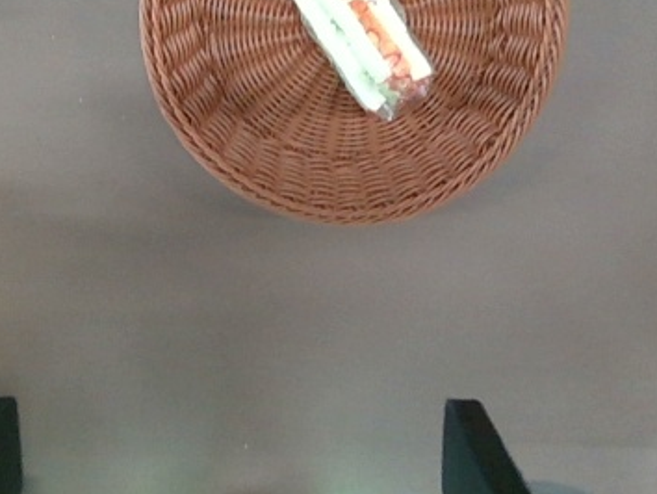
Which direction in the camera image, left or right, would you advise sending the gripper so it ends up farther from the sandwich?
Answer:
Left.
Measuring the sandwich's sideways offset from the gripper along the camera's right-to-left axis, is it negative or positive?
Answer:
Negative.
